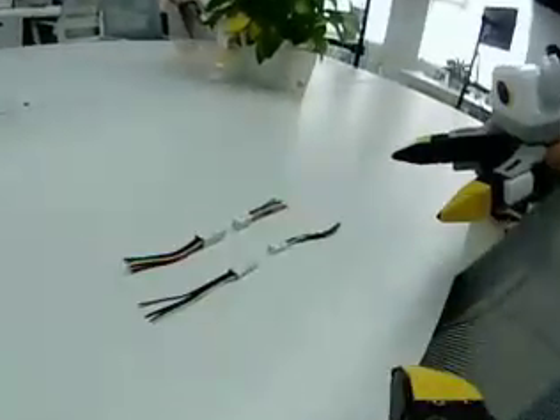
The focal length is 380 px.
Prompt: Would you say pixel column 458, row 27 lies more than 2 m from where the camera is?
Response: yes

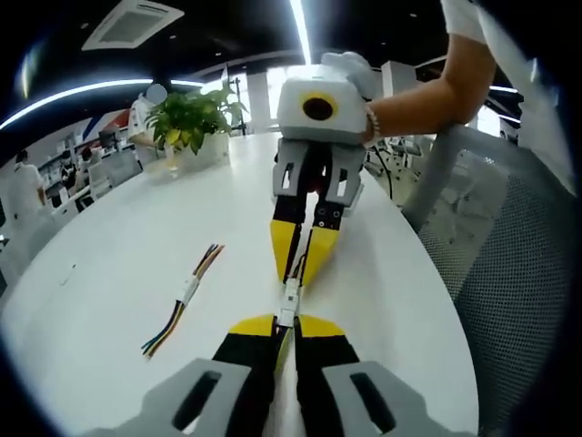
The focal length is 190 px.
Prompt: Would you say pixel column 158, row 365 lies more than 0.2 m from where the camera is?
Response: no

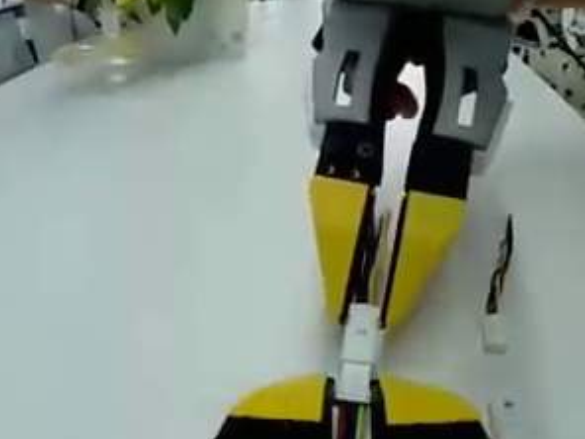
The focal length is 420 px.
Prompt: Would you say pixel column 163, row 48 lies more than 0.3 m from where the camera is?
Response: yes

